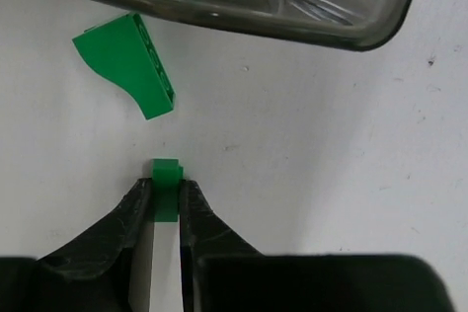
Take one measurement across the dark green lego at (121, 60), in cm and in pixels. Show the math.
Actual span ≈ 3.1 cm
Edges: (105, 24), (147, 119)
Apparent span = √((147 − 105)² + (119 − 24)²) = 104 px
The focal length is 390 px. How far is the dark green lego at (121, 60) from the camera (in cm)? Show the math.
Distance from the camera = focal length × actual span ÷ apparent span = 390 × 3.1 ÷ 104 = 11.6 cm
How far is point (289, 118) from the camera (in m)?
0.14
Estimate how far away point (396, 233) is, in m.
0.16
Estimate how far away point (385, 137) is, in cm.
14.0
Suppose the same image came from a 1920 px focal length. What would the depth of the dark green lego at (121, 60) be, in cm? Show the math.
Distance from the camera = focal length × actual span ÷ apparent span = 1920 × 3.1 ÷ 104 = 57.2 cm
